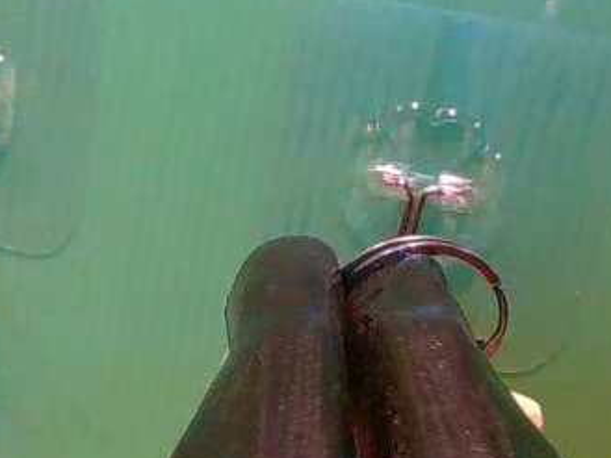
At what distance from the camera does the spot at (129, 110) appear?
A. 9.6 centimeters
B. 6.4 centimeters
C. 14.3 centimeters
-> C
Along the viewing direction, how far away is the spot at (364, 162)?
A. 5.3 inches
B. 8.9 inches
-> A
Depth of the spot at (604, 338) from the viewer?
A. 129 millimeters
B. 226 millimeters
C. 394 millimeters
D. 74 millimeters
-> A
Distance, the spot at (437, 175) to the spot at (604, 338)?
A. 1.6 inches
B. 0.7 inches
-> A
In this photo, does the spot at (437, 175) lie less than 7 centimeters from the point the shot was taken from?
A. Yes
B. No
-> B
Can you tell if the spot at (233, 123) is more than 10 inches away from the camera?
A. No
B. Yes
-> A
